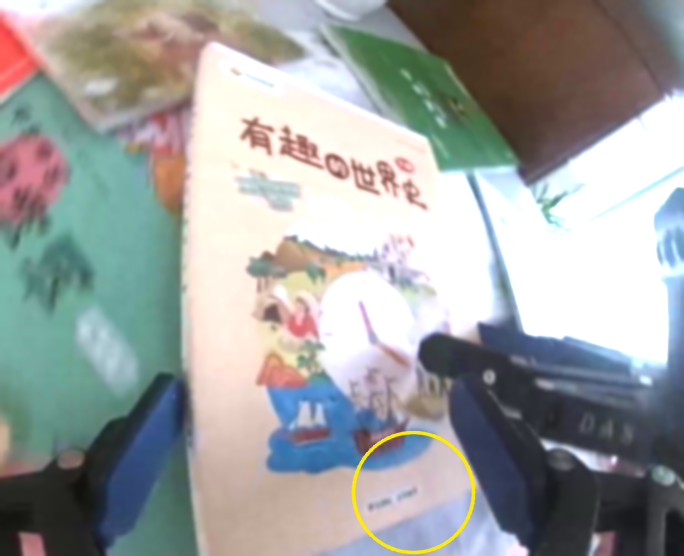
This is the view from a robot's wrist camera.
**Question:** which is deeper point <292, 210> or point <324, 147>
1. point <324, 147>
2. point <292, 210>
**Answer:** 1

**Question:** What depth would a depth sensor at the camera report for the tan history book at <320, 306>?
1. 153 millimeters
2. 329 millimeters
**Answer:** 1

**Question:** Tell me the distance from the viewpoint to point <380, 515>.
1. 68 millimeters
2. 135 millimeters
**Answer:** 2

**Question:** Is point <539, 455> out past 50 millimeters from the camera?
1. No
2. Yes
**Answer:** 2

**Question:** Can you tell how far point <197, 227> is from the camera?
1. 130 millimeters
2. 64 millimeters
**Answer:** 1

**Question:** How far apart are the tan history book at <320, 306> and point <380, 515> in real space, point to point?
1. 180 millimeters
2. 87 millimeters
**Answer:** 2

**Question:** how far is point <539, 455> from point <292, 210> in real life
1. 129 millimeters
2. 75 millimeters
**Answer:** 1

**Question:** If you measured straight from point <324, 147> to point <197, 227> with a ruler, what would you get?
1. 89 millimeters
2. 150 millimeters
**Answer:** 1

